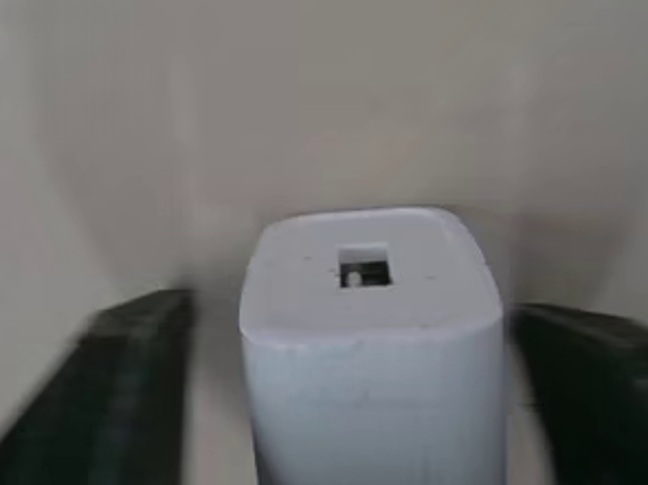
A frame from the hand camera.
Work out how far the white charger at <374, 415> is from the camera's viewpoint.
[A] 0.08 m
[B] 0.13 m
-> A
Work out how far point <71, 154> is from the camera's viewpoint.
[A] 0.10 m
[B] 0.15 m
-> A
Work out how far point <339, 23> is from the camera's viewpoint.
[A] 0.16 m
[B] 0.10 m
[C] 0.26 m
[D] 0.06 m
-> B
Work out how far point <124, 273> is from the camera's viewpoint.
[A] 0.43 m
[B] 0.11 m
[C] 0.05 m
[D] 0.22 m
-> B
Work out how far point <38, 218> is from the camera's viewpoint.
[A] 0.08 m
[B] 0.11 m
-> B
Work out how far point <444, 455> is from the camera's viewpoint.
[A] 0.08 m
[B] 0.04 m
-> A
